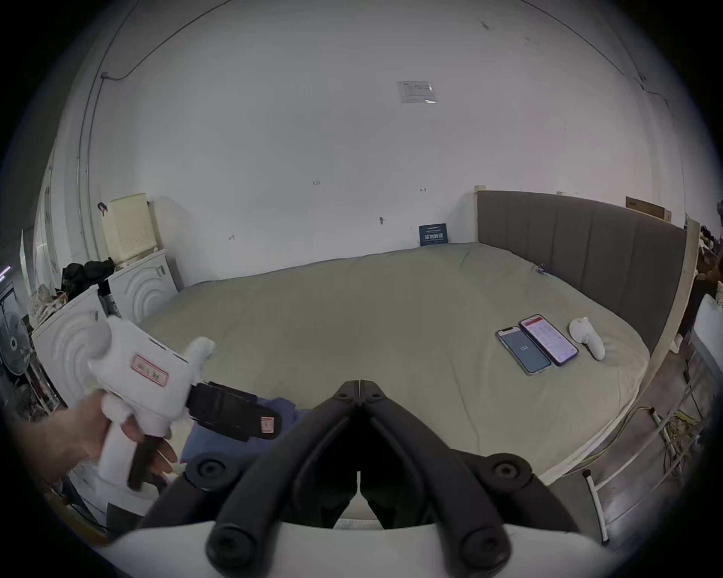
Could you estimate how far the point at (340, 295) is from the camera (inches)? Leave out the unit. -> 29.3
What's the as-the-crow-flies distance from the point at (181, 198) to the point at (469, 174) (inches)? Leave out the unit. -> 76.7
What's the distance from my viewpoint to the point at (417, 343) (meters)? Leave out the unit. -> 0.461
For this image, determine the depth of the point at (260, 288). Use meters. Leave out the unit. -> 0.970
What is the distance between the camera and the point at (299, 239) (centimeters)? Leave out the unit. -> 124.1
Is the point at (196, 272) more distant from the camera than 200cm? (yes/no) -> No
